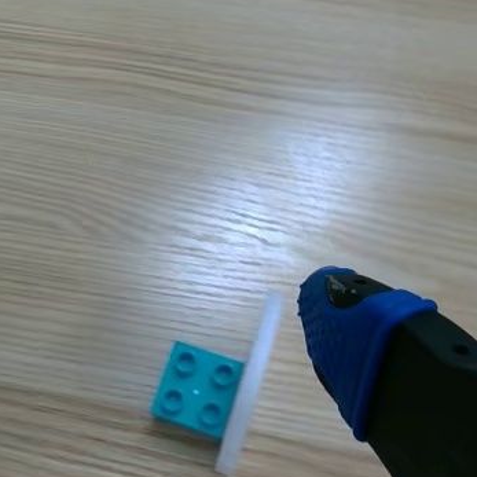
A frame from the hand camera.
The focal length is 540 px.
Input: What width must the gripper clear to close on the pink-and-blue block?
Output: I'd say 1.2 inches.
